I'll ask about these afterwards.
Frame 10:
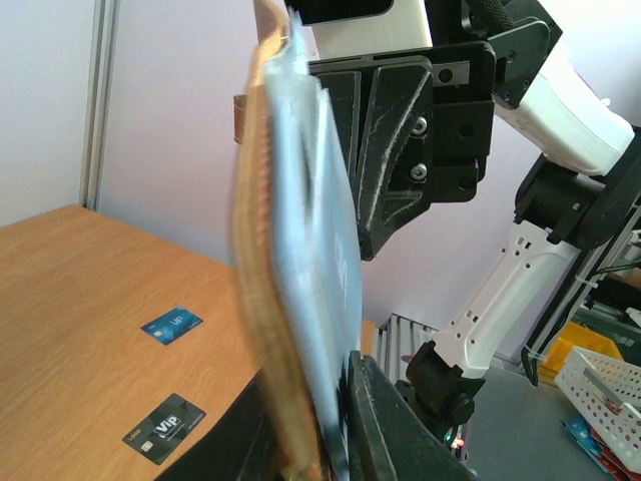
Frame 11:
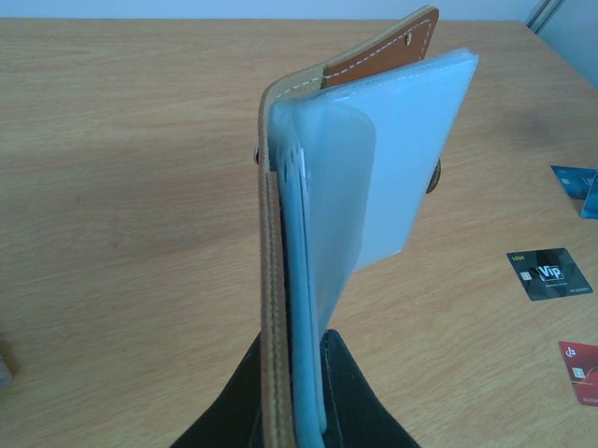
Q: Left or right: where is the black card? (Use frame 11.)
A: right
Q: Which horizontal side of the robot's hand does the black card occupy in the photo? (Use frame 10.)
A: left
